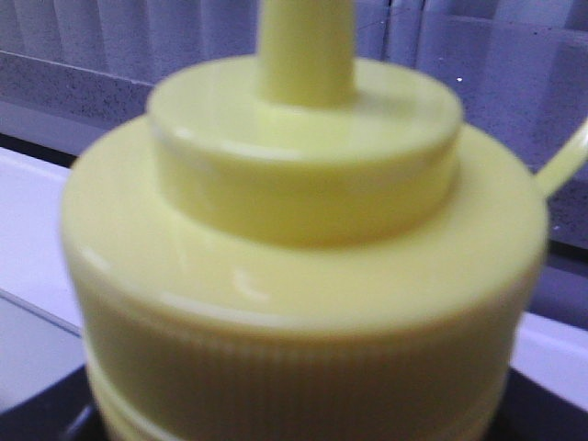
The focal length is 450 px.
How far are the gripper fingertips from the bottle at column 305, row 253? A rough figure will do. about 0.06 meters
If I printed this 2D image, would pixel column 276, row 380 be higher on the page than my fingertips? no
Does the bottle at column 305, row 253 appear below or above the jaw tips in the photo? above
